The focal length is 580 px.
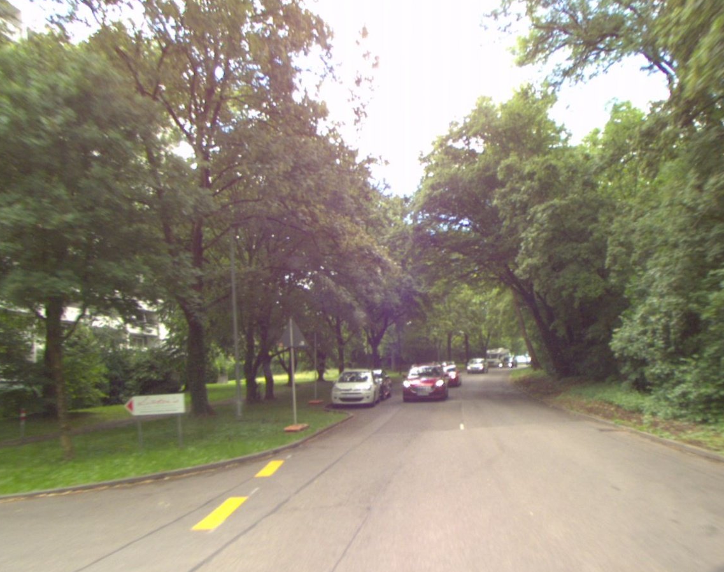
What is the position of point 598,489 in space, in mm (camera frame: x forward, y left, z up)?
(7468, -3253, -2785)

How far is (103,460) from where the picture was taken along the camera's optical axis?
39.2 feet

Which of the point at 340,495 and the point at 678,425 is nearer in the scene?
the point at 340,495

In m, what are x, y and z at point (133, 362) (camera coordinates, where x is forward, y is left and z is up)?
(42.60, 16.50, -5.72)

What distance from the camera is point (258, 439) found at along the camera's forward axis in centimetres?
1430

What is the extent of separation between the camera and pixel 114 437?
16654mm

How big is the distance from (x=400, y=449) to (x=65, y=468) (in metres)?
6.81

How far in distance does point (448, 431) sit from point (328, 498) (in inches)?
315

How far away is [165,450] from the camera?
1323 cm

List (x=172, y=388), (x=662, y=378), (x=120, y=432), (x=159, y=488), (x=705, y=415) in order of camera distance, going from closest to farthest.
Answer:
(x=159, y=488)
(x=705, y=415)
(x=662, y=378)
(x=120, y=432)
(x=172, y=388)

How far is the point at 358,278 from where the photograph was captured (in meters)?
24.7

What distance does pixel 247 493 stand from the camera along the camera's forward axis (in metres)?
8.22

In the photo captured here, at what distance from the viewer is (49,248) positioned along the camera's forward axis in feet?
39.9

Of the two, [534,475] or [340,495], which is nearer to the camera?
[340,495]

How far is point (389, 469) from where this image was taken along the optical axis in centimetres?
963

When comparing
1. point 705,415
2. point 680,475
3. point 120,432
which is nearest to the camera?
point 680,475

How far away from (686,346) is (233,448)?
12054 mm

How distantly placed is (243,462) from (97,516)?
3.49 m

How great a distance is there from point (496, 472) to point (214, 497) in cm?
441

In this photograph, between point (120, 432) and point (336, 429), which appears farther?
point (120, 432)

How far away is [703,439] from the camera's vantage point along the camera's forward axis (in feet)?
35.9

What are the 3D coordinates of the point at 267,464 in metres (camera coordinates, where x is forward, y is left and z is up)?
(10.82, 1.81, -3.43)

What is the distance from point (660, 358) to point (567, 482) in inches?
305
